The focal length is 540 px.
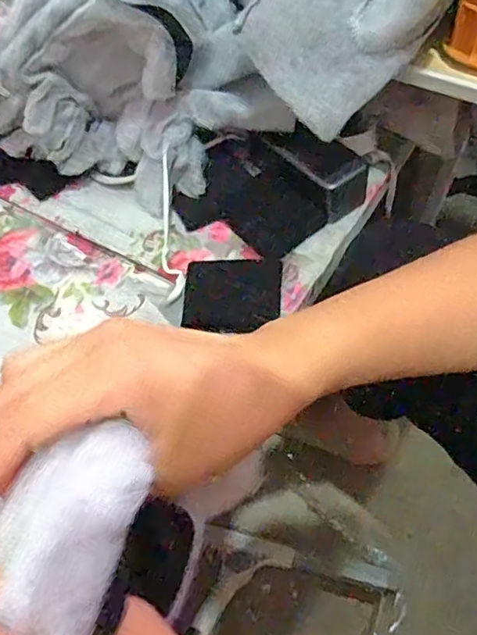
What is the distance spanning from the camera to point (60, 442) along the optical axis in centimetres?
20.4

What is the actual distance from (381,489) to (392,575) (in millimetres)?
107

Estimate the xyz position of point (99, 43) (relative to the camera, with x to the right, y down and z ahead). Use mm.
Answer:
(-109, -221, 435)

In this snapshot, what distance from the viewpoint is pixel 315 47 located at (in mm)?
395

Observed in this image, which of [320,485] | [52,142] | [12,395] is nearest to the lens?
[12,395]

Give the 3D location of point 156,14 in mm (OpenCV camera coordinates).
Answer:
(-61, -233, 409)

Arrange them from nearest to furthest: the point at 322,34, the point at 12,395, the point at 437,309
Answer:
the point at 12,395
the point at 437,309
the point at 322,34

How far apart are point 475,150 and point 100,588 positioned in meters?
0.53

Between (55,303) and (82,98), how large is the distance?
18.2 centimetres

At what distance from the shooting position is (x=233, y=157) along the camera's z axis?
1.719 ft

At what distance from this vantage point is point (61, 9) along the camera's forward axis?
1.326ft

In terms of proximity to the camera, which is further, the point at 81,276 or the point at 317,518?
the point at 317,518

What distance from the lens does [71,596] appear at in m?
0.17

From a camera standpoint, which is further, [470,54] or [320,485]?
[320,485]

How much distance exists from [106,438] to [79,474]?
17 mm

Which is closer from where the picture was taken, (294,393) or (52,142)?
(294,393)

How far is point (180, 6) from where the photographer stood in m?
0.42

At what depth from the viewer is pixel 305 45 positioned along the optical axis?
1.303 feet

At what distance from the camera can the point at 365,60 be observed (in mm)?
389

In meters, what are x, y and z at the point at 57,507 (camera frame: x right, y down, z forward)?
(-0.055, 0.058, 0.179)

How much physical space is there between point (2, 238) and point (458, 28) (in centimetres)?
44.5

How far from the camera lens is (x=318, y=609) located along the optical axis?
2.265ft

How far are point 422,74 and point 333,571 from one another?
58.9 centimetres
